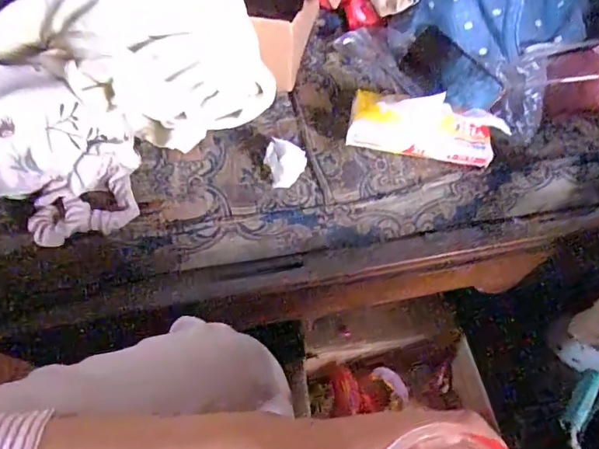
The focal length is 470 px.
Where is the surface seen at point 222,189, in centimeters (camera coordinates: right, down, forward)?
(-8.8, -4.0, 54.7)

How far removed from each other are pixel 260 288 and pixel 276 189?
0.115 metres

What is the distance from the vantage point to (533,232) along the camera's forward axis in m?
0.598

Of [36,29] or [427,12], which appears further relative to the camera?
[427,12]

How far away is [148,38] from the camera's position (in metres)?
0.526

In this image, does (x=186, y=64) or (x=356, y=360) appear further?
(x=356, y=360)

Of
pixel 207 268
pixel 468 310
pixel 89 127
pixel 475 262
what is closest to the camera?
pixel 89 127

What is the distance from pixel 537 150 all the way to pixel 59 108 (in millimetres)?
563

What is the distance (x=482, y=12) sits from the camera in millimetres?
678

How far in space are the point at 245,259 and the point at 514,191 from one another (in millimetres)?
346

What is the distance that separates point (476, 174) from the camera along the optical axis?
1.891 ft

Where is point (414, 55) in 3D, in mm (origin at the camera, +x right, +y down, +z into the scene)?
(173, -254, 707)

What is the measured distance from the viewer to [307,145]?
0.613m

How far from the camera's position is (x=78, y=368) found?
13.84 inches

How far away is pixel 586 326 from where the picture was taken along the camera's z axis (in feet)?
1.918

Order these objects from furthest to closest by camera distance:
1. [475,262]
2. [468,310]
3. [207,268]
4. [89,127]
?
[468,310] → [475,262] → [207,268] → [89,127]

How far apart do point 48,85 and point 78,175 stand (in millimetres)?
94

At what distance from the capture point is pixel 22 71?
50.2 centimetres

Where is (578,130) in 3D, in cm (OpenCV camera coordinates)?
(38.2, -12.8, 63.5)

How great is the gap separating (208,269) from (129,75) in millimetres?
226

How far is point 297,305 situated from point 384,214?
153 millimetres

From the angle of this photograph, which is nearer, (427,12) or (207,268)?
(207,268)

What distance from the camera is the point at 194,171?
1.831ft
